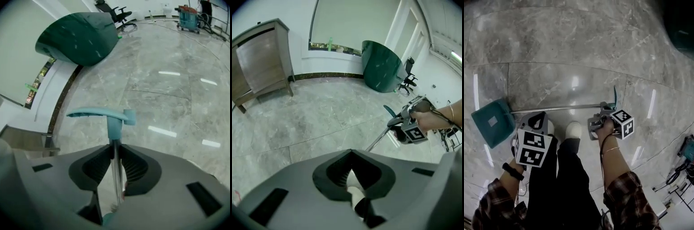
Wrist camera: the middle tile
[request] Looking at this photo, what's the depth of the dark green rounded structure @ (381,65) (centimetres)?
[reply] 76.5 cm.
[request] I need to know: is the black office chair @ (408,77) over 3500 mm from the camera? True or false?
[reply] False.
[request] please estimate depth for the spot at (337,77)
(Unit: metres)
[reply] 1.198 m.
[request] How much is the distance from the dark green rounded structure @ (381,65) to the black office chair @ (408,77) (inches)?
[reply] 64.8 in.
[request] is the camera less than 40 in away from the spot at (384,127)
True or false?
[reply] True.
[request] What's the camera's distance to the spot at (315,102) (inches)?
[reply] 26.0 in.
